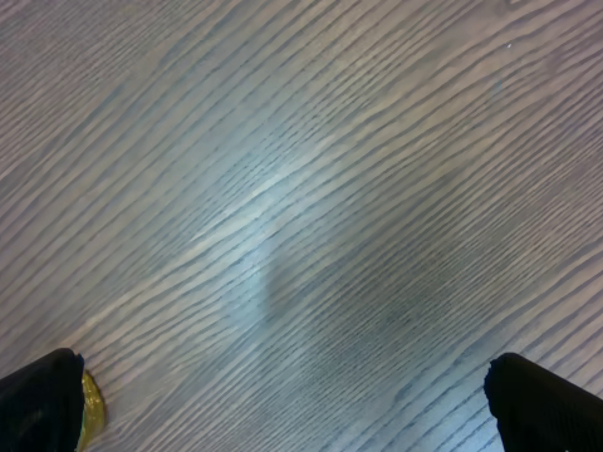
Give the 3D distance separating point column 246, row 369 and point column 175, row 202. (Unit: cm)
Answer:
Approximately 12.4 centimetres
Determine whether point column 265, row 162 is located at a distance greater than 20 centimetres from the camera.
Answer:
Yes
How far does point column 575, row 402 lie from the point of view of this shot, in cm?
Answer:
Approximately 7.1 centimetres
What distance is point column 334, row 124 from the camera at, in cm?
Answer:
Approximately 27.5 centimetres
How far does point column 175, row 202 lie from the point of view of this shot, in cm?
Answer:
Approximately 27.9 centimetres
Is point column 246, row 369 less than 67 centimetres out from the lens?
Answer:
Yes
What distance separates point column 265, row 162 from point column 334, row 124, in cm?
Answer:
Approximately 5.3 centimetres
